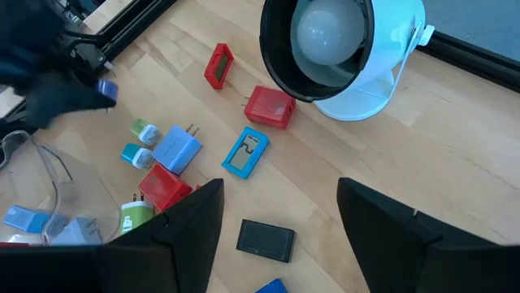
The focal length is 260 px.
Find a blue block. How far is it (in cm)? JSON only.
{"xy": [179, 146], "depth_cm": 36.4}
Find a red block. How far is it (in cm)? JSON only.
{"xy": [271, 105], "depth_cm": 34.7}
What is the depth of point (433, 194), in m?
0.278
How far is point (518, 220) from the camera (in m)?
0.250
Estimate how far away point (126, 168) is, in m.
0.409
